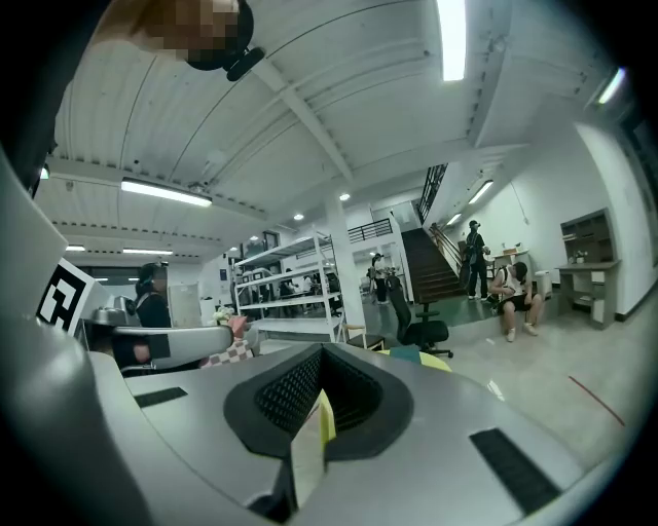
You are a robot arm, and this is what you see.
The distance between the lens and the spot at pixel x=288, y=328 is 221 centimeters.
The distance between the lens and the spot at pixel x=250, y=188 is 211 centimeters.
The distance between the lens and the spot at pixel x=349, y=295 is 222 centimeters.
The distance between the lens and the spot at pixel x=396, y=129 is 142 centimeters.
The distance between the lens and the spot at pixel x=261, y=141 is 136 centimeters.
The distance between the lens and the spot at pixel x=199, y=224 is 263 centimeters.
